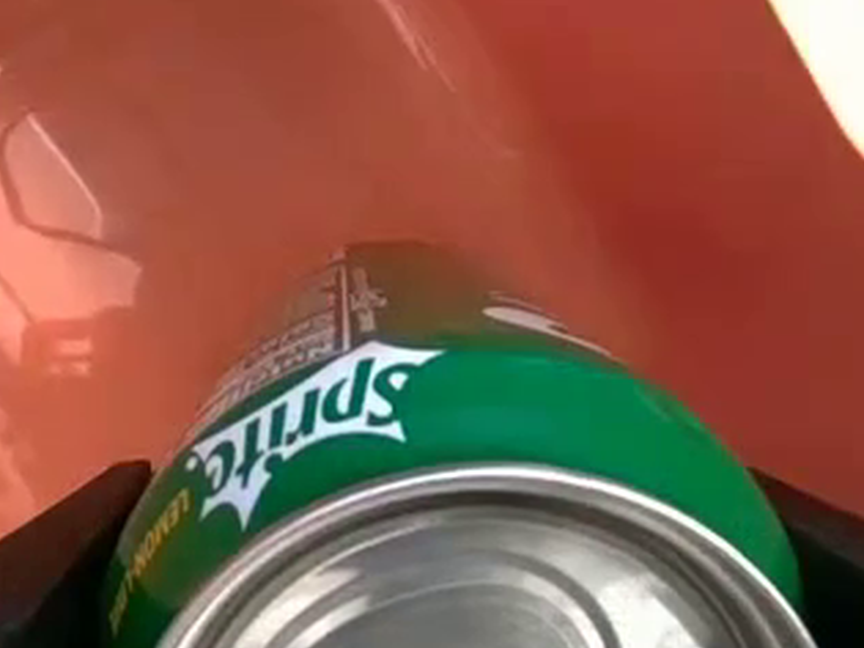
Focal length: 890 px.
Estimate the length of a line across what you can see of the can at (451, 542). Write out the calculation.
True size ≈ 5.5 cm
Endpoints: (122, 542), (785, 542)
Size in the image = 785 - 122 = 663 px
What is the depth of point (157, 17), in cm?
17.6
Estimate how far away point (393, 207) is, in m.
0.185
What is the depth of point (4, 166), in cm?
17.6
